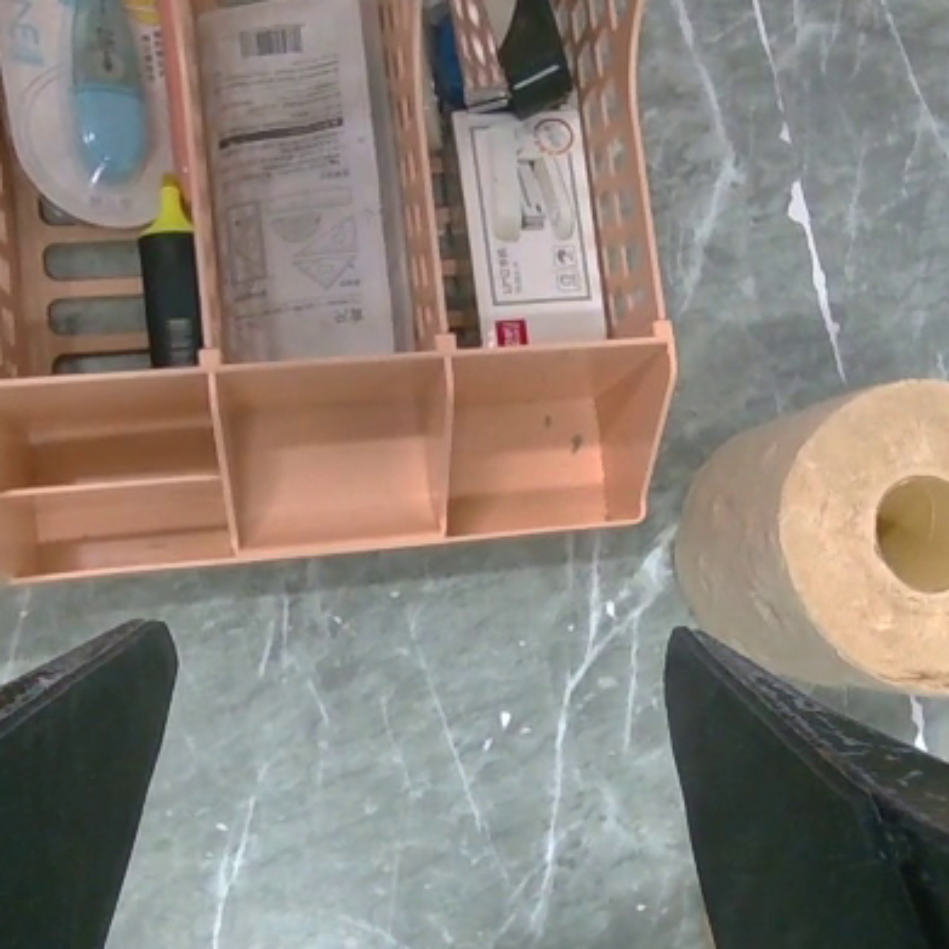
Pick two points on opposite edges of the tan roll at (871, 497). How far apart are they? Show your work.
Physical span: about 10.4 cm
Edge pixels: (871, 389), (871, 688)
Span in pixels = 688 - 389 = 299 px
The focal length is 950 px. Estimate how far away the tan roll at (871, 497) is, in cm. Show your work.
Distance = focal length * physical span / span in pixels = 950 * 10.4 / 299 = 33.0 cm
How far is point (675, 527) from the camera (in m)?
0.430
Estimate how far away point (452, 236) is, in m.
0.392
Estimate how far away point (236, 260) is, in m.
0.394
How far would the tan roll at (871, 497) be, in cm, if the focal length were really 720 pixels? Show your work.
Distance = focal length * physical span / span in pixels = 720 * 10.4 / 299 = 25.0 cm
